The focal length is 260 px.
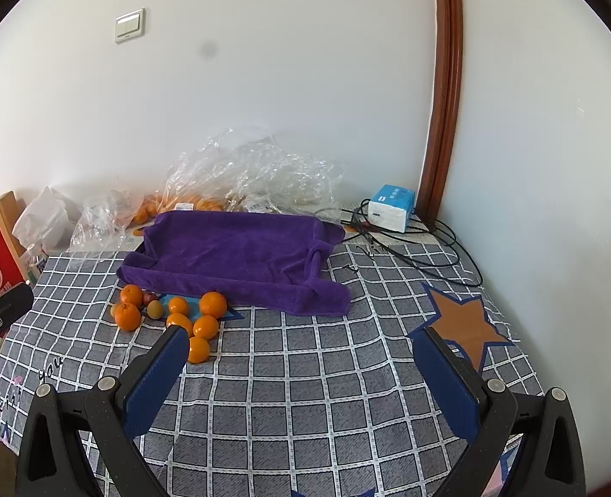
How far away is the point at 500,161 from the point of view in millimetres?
408

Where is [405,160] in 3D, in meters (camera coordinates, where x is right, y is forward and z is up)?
(0.270, 0.648, 0.238)

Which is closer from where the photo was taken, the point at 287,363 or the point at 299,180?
the point at 287,363

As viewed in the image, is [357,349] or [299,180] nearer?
[357,349]

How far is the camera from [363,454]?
200 mm

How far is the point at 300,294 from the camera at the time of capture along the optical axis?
352 millimetres

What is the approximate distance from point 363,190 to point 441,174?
0.728ft

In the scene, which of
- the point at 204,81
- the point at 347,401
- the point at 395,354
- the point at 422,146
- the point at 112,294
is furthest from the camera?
the point at 422,146

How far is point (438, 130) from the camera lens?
0.568m

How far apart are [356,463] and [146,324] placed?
1.057ft

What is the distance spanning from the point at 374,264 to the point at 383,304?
0.327 ft

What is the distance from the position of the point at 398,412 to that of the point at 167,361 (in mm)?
249

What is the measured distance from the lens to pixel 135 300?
0.331 m

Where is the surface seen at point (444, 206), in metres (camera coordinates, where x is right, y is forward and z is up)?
(0.379, 0.642, 0.114)

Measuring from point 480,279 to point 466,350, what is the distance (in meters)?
0.255

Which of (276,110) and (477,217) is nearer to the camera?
(477,217)

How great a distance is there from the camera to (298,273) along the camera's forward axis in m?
0.422

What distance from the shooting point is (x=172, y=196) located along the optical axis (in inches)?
22.18

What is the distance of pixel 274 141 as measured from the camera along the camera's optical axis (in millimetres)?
587

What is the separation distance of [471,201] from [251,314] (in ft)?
1.754

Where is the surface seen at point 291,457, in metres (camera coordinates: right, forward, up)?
(-0.013, 0.199, -0.206)

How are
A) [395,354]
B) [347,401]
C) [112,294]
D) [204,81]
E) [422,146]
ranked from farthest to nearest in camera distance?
[422,146], [204,81], [112,294], [395,354], [347,401]

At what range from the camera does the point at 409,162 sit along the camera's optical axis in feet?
2.138
